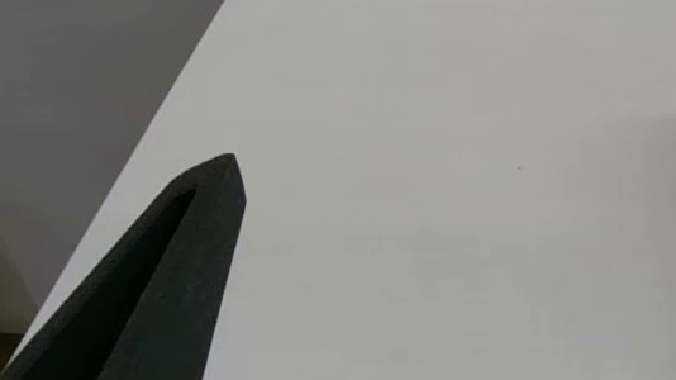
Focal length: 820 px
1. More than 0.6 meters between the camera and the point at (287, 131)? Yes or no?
no
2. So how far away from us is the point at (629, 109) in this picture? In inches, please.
19.0 inches
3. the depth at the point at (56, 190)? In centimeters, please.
99.3 centimeters
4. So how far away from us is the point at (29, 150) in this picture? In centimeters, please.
95.8 centimeters
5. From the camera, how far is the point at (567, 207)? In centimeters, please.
42.0 centimeters
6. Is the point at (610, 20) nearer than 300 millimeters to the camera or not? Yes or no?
no
